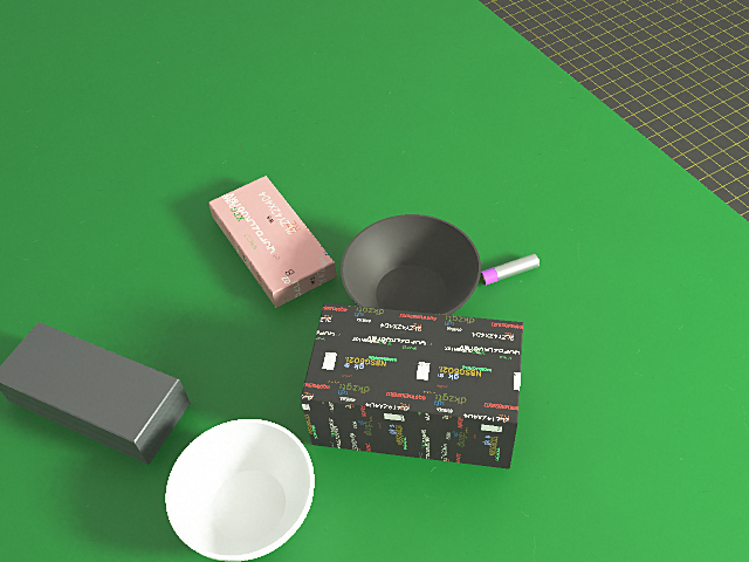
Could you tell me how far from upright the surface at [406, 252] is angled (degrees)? 42 degrees
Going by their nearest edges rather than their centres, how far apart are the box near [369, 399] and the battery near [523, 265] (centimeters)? 7 cm
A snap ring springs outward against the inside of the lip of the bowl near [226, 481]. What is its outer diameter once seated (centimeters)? 8 cm
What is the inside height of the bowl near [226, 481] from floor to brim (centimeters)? 3 cm
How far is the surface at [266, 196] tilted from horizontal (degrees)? 0 degrees
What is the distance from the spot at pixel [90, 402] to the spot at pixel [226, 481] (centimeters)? 10 cm
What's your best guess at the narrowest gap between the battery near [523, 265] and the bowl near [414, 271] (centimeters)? 2 cm
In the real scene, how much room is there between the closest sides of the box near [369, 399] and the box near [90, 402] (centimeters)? 9 cm
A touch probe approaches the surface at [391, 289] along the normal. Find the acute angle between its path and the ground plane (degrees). 90 degrees
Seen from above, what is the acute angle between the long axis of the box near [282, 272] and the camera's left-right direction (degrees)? 58 degrees
